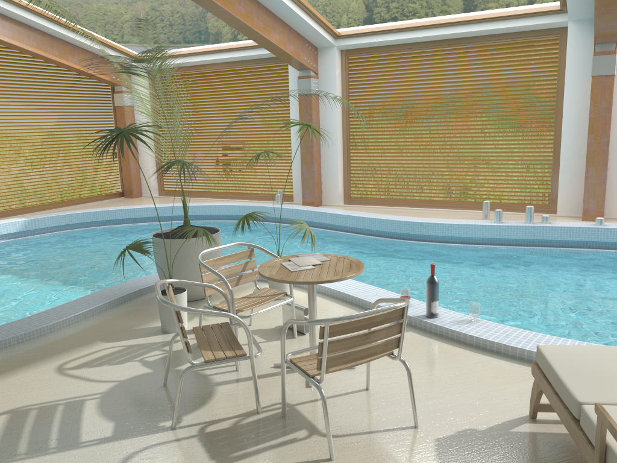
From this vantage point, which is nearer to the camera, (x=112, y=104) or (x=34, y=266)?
(x=34, y=266)

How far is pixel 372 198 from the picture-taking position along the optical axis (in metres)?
10.9

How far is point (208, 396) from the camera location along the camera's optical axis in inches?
131

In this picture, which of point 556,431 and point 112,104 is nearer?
point 556,431

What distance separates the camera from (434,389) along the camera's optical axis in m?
3.32

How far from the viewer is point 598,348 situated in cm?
281

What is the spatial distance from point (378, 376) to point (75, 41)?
10418mm

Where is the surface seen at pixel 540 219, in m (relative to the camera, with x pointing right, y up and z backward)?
(3.76, 0.20, -8.66)

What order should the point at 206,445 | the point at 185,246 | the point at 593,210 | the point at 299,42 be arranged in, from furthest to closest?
the point at 299,42
the point at 593,210
the point at 185,246
the point at 206,445

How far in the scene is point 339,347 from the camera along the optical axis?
269 cm

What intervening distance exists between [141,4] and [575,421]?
58.9 feet

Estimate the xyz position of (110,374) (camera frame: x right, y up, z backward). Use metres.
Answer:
(-1.36, -0.98, -3.68)

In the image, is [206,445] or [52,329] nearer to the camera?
[206,445]

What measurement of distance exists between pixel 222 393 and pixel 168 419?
40 centimetres

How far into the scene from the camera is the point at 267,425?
2.98 m

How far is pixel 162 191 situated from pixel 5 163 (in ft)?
22.0

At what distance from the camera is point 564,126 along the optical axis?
336 inches

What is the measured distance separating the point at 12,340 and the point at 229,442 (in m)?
2.37

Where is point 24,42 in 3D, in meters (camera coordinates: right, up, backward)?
(-5.47, 3.64, -10.29)

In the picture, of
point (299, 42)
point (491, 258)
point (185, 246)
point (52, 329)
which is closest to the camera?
point (52, 329)

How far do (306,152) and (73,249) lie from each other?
4566mm

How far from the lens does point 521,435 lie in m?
2.81

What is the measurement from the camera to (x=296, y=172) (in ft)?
36.1
